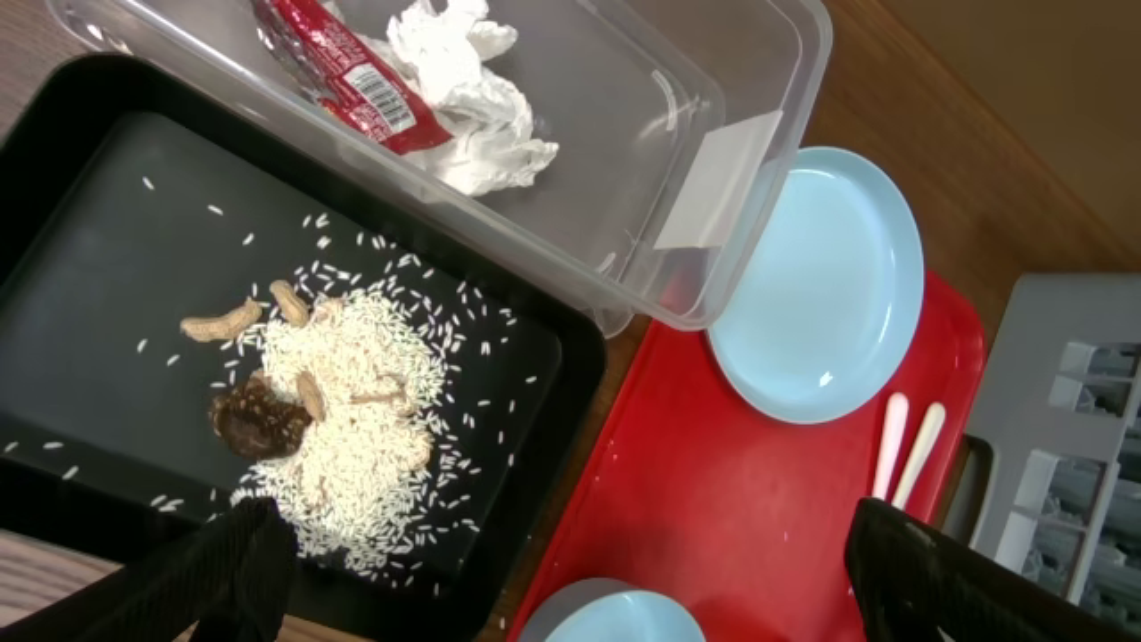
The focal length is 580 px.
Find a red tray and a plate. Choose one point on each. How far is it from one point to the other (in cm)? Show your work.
Red tray: at (710, 509), depth ~ 38.7 cm
Plate: at (813, 329), depth ~ 41.3 cm
Difference in the image plane ~ 14.5 cm
Depth difference = 41.3 - 38.7 = 2.6 cm
Total distance = sqrt(difference in the image plane**2 + depth difference**2) = sqrt(14.5**2 + 2.6**2) = 14.7 cm
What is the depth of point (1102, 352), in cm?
43.9
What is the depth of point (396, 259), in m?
0.307
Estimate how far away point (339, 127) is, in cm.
20.6
